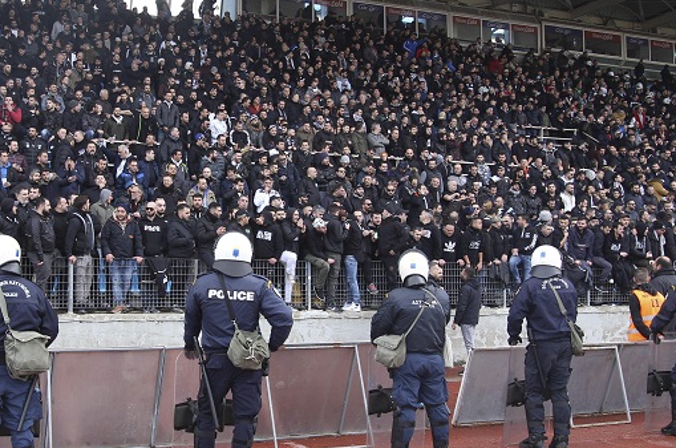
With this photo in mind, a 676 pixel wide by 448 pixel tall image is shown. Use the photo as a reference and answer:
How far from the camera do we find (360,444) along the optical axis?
9.75 metres

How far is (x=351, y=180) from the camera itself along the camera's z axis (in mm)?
18407

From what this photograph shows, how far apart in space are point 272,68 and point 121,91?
606 centimetres

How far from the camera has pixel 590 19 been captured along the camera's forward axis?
36.7 meters

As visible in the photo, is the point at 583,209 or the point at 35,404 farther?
the point at 583,209

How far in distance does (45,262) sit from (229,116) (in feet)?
26.0

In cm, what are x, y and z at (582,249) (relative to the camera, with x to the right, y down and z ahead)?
(457, 47, 1801)

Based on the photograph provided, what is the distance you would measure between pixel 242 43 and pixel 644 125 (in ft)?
42.8

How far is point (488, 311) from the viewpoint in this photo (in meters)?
17.1

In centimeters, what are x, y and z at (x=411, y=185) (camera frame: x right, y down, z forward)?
(138, -74, 1799)

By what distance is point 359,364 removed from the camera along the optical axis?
10025 mm

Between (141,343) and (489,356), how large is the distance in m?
5.51

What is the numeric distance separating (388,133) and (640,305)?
9.94 metres

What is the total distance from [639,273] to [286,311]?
730cm

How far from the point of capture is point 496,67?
2913cm

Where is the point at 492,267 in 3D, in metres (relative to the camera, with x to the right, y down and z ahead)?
(2.72, 0.78, 16.89)

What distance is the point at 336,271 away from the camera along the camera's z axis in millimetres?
15528

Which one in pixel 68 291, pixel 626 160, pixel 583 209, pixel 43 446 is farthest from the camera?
pixel 626 160

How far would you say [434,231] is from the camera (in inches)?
634

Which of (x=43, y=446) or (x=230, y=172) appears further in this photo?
(x=230, y=172)

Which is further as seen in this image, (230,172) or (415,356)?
(230,172)

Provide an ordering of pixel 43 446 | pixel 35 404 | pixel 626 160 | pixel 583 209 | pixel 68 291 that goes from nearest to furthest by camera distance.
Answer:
pixel 35 404, pixel 43 446, pixel 68 291, pixel 583 209, pixel 626 160

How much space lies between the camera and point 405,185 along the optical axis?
18.1 meters
